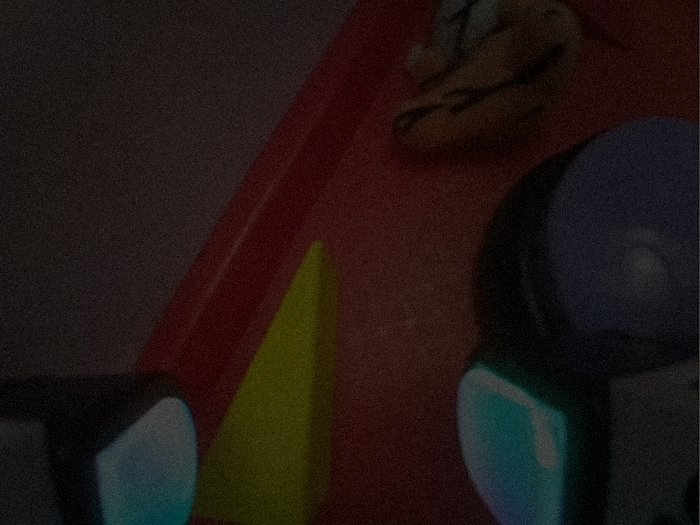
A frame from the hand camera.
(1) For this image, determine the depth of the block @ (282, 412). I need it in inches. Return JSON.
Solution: {"result_in": 3.0}
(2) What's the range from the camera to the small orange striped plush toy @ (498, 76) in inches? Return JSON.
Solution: {"result_in": 3.5}
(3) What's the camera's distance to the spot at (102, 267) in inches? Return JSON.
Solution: {"result_in": 3.2}
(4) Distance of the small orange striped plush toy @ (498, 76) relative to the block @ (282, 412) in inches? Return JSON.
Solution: {"result_in": 3.8}
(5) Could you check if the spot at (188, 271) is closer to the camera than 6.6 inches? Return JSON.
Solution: {"result": true}
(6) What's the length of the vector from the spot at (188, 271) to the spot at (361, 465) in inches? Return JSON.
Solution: {"result_in": 2.8}
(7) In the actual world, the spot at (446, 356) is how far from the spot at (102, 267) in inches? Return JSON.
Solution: {"result_in": 3.5}
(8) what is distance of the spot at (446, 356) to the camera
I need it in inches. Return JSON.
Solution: {"result_in": 3.9}
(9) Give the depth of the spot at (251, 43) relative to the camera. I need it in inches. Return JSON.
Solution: {"result_in": 3.6}
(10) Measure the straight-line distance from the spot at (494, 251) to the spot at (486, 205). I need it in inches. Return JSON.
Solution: {"result_in": 1.0}
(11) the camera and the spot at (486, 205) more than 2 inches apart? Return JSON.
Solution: {"result": true}
